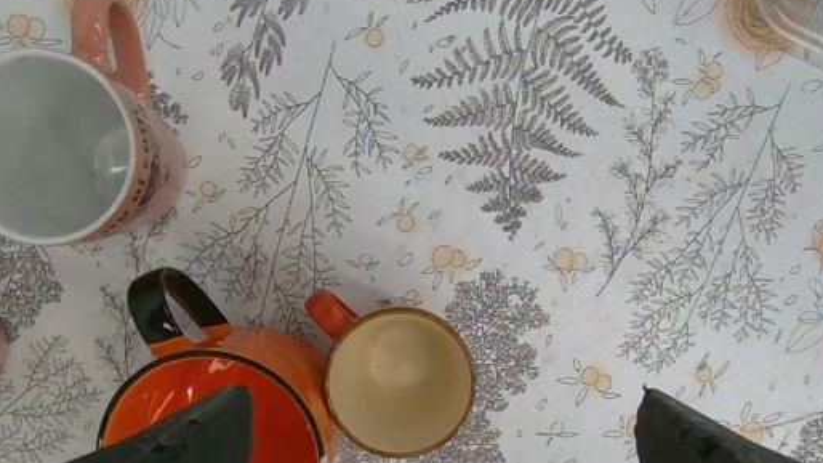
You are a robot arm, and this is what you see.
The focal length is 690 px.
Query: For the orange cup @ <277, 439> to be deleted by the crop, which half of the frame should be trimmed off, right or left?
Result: Left.
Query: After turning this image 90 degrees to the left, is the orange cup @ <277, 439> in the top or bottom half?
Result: Bottom.
